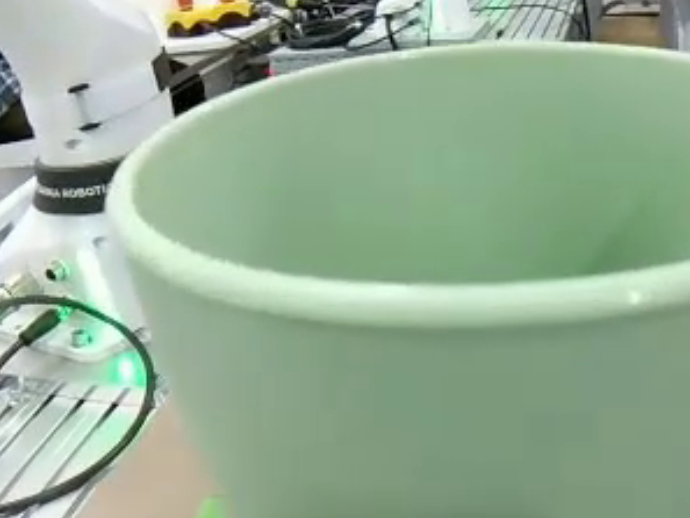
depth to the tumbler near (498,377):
5.6 cm
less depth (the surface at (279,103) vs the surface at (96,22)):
the surface at (279,103)
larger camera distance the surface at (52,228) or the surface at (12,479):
the surface at (52,228)
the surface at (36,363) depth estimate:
63.2 cm
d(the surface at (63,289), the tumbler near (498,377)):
62.0 cm
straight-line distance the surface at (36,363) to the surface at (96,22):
26.4 cm
